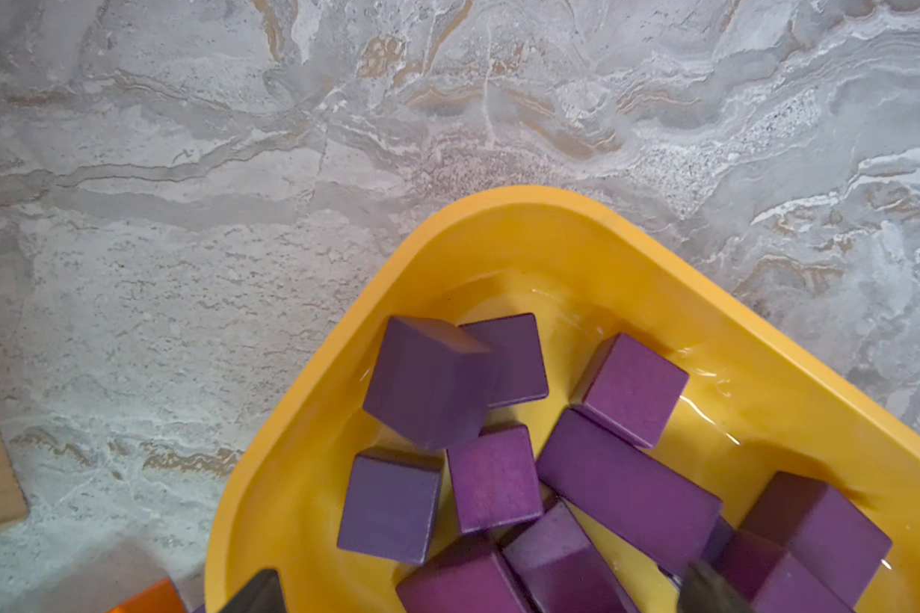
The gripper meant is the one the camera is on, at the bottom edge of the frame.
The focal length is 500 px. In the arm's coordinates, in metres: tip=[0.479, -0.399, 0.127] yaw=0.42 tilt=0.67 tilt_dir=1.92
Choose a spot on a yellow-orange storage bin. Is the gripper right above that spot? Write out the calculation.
Yellow-orange storage bin: pixel (549, 212)
Going straight down, the gripper lands at: (472, 511)
Gap right in the image ~ 0.024 m
Gap up in the image ~ 0.087 m
Image right, in the arm's axes = (cos(yaw), sin(yaw)) = (cos(0.42), sin(0.42)) = (0.913, 0.408)
Image up, in the arm's axes = (-sin(yaw), cos(yaw)) = (-0.408, 0.913)
Move = gap right * image right + gap up * image up = 0.024 * (0.913, 0.408) + 0.087 * (-0.408, 0.913) = (-0.014, 0.089) m
Target = tip + move = (0.479, -0.399) + (-0.014, 0.089) = (0.465, -0.310) m
Distance to move = sqrt((-0.014)**2 + 0.089**2) = 0.090 m
Lined up (within 0.02 m)? 0.090 >= 0.02, so no
